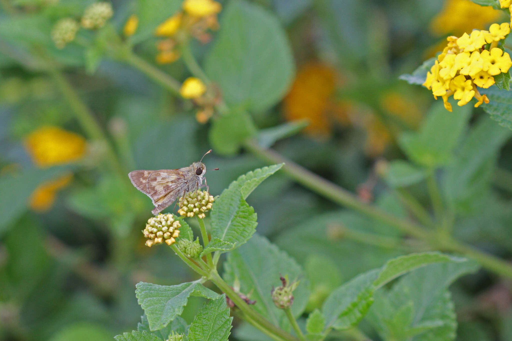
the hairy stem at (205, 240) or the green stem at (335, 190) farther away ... green stem
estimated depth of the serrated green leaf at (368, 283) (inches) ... 7.5
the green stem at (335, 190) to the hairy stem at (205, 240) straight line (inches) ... 4.0
